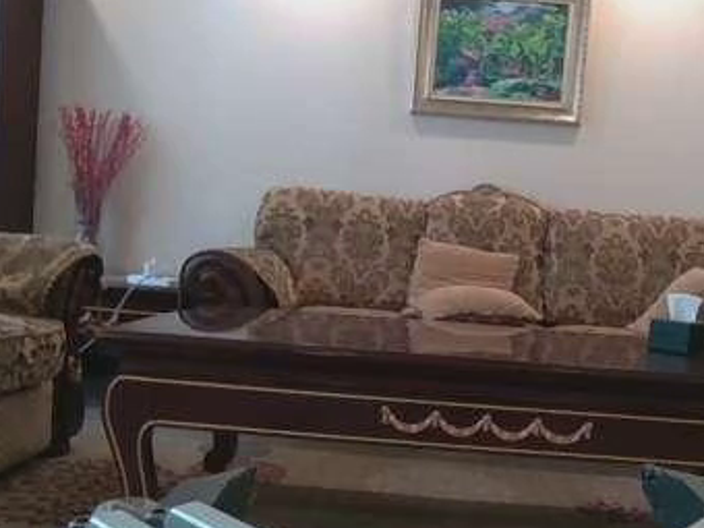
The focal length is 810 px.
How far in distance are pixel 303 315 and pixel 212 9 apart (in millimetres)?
2130

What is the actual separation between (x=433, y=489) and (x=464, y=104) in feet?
6.657

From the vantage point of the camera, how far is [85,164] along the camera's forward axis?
3869mm

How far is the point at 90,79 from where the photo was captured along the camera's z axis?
13.276ft

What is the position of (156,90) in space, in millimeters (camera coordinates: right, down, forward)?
(-934, -835, 4013)

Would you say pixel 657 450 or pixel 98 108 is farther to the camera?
pixel 98 108

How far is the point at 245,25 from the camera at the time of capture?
3965mm

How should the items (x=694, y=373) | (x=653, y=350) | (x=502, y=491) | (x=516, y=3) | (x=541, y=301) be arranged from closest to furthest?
(x=694, y=373) → (x=653, y=350) → (x=502, y=491) → (x=541, y=301) → (x=516, y=3)

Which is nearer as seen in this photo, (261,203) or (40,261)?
(40,261)

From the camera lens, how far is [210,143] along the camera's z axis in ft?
13.075

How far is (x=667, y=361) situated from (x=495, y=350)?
416 mm

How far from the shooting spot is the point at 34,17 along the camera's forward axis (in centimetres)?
397.2

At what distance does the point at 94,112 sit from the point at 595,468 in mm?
2718

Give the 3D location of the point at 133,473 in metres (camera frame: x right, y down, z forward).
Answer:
(-0.481, 0.464, 1.815)

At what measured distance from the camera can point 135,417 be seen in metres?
1.817

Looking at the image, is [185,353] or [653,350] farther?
[653,350]

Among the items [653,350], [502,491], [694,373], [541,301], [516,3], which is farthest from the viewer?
[516,3]

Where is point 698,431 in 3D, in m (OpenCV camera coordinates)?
(0.749, 0.363, 1.688)

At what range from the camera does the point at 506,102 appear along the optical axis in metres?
3.828

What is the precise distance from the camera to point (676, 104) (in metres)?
3.741

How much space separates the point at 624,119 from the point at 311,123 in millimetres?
1482

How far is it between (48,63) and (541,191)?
245.6 cm

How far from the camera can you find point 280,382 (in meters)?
1.778
